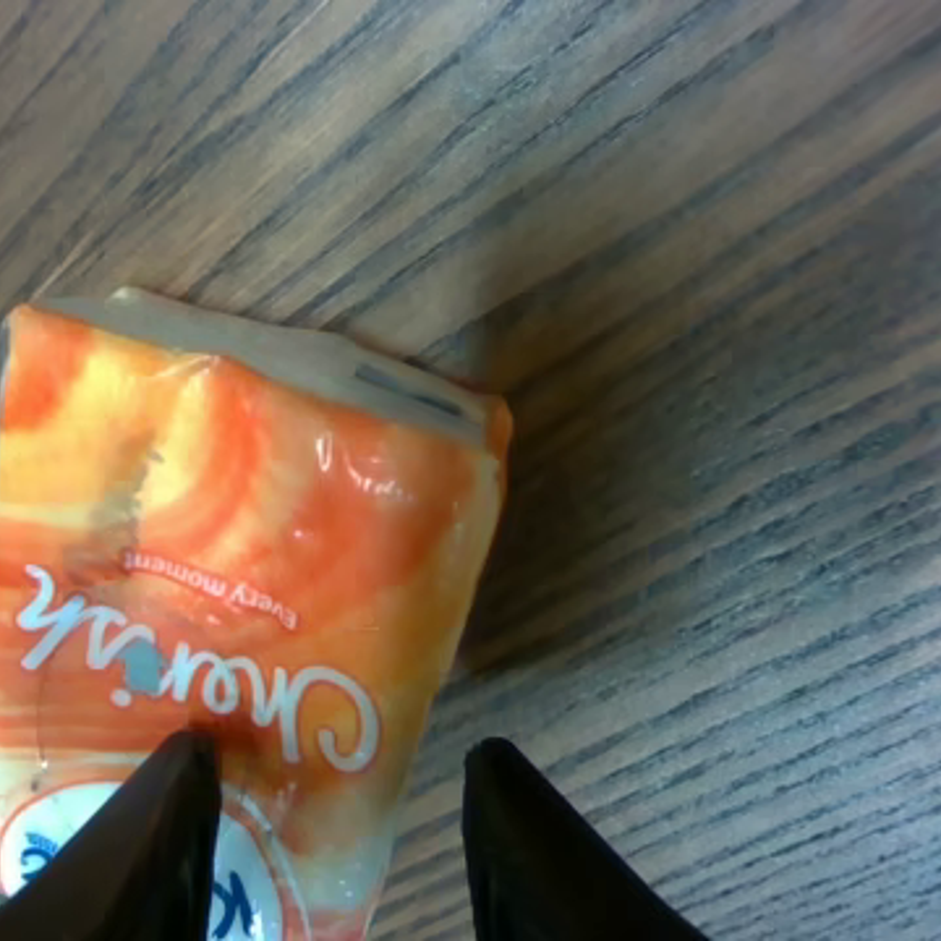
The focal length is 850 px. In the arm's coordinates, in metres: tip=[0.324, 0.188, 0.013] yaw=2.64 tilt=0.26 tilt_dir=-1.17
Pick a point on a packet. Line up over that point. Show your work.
Packet: pixel (247, 484)
Going straight down, the gripper lands at: (345, 778)
Error right in the picture ~ -0.008 m
Error up in the picture ~ 0.035 m
Picture right, in the arm's axes = (cos(yaw), sin(yaw)) = (cos(2.64), sin(2.64)) = (-0.877, 0.481)
Picture up, in the arm's axes = (-sin(yaw), cos(yaw)) = (-0.481, -0.877)
Move = error right * picture right + error up * picture up = -0.008 * (-0.877, 0.481) + 0.035 * (-0.481, -0.877) = (-0.010, -0.035) m
Target = tip + move = (0.324, 0.188) + (-0.010, -0.035) = (0.314, 0.153) m
Length of the move = sqrt((-0.010)**2 + (-0.035)**2) = 0.036 m
Already lined up (within 0.02 m)? 0.036 >= 0.02, so no
